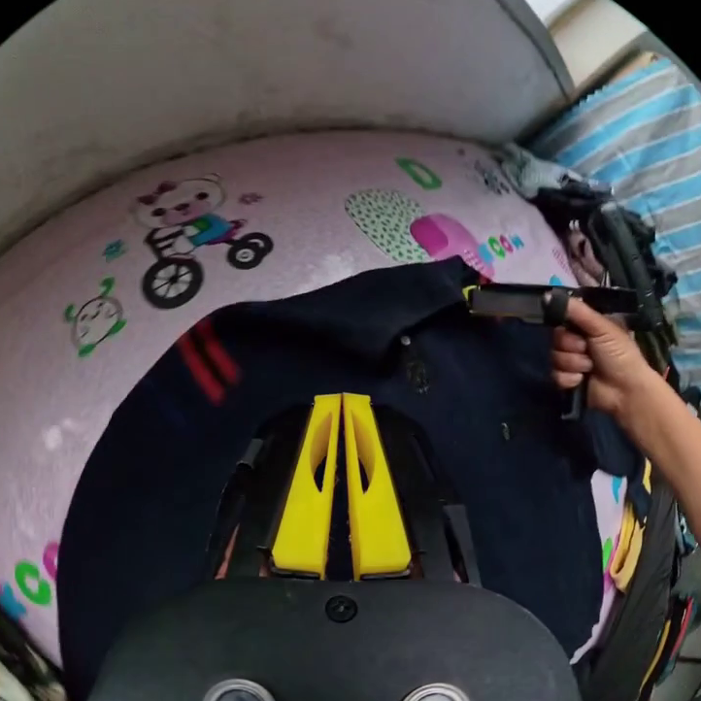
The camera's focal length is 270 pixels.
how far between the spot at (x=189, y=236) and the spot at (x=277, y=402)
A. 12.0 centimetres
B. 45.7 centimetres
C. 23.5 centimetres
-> C
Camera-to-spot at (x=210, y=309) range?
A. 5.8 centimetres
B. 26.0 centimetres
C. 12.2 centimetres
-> B
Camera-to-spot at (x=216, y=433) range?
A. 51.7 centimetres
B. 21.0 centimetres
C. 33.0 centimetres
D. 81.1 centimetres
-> B
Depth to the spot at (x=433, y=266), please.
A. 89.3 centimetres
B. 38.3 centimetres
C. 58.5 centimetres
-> B
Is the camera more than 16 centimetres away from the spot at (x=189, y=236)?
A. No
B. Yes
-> B
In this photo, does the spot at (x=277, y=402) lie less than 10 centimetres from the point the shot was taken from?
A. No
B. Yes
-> A
